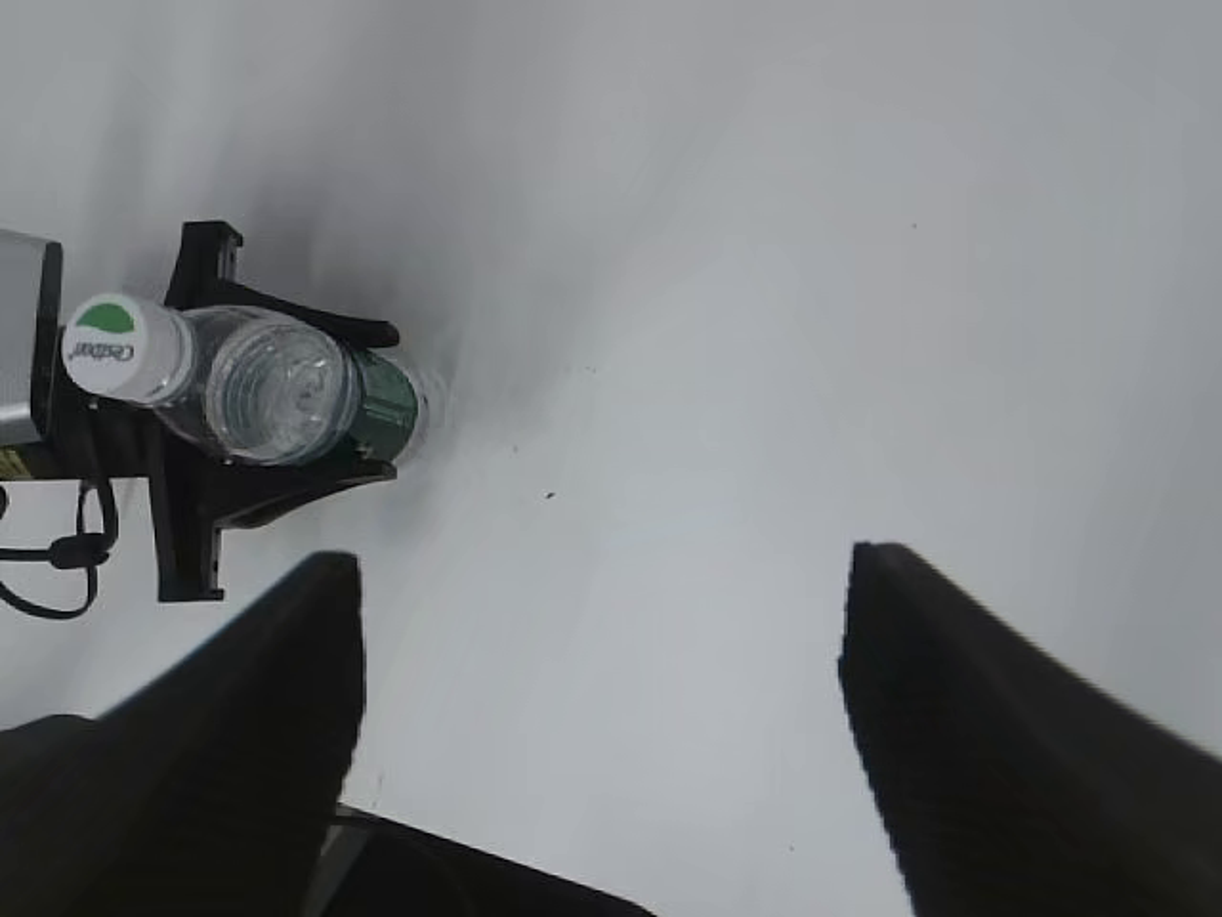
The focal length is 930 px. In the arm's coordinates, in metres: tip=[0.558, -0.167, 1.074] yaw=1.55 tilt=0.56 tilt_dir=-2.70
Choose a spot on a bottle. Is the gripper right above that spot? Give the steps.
Bottle: at (243, 381)
Spot straight below the gripper: (777, 524)
Offset right in the picture: about -0.171 m
Offset up in the picture: about 0.055 m
Picture right, in the arm's axes = (cos(yaw), sin(yaw)) = (cos(1.55), sin(1.55)) = (0.021, 1.000)
Picture up, in the arm's axes = (-sin(yaw), cos(yaw)) = (-1.000, 0.021)
Move = offset right * picture right + offset up * picture up = -0.171 * (0.021, 1.000) + 0.055 * (-1.000, 0.021) = (-0.059, -0.170) m
Goal = tip + move = (0.558, -0.167) + (-0.059, -0.170) = (0.499, -0.337) m
Distance to move = sqrt((-0.059)^2 + (-0.170)^2) = 0.180 m
Lined up (within 0.02 m)? 0.180 >= 0.02, so no
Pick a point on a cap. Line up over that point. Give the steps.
Cap: at (128, 348)
Spot straight below the gripper: (777, 524)
Offset right in the picture: about -0.176 m
Offset up in the picture: about 0.060 m
Picture right, in the arm's axes = (cos(yaw), sin(yaw)) = (cos(1.55), sin(1.55)) = (0.021, 1.000)
Picture up, in the arm's axes = (-sin(yaw), cos(yaw)) = (-1.000, 0.021)
Move = offset right * picture right + offset up * picture up = -0.176 * (0.021, 1.000) + 0.060 * (-1.000, 0.021) = (-0.064, -0.175) m
Goal = tip + move = (0.558, -0.167) + (-0.064, -0.175) = (0.494, -0.342) m
Distance to move = sqrt((-0.064)^2 + (-0.175)^2) = 0.186 m
Lined up already (within 0.02 m)? 0.186 >= 0.02, so no
